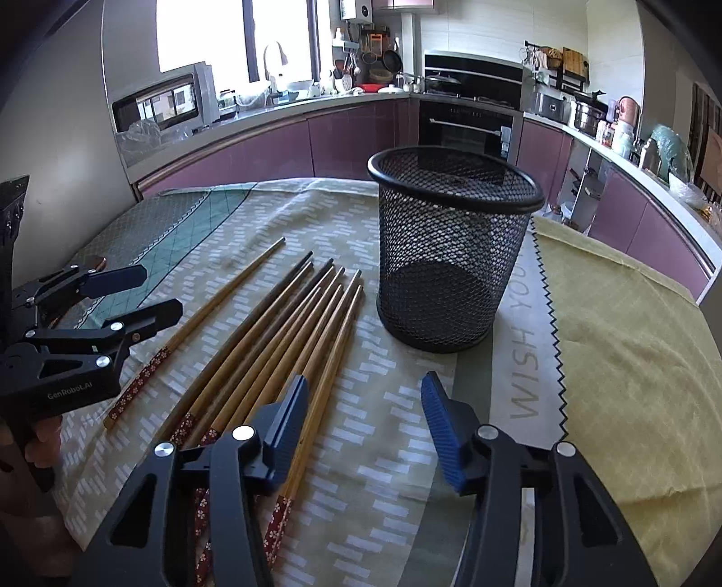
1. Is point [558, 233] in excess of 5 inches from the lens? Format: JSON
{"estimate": true}
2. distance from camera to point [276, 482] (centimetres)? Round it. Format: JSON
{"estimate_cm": 6}
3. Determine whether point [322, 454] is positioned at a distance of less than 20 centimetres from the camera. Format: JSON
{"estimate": true}
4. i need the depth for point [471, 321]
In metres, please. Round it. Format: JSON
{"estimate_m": 0.14}
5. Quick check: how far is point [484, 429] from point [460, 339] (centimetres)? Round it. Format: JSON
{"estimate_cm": 8}
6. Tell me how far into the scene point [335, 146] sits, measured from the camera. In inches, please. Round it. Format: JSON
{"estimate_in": 46}
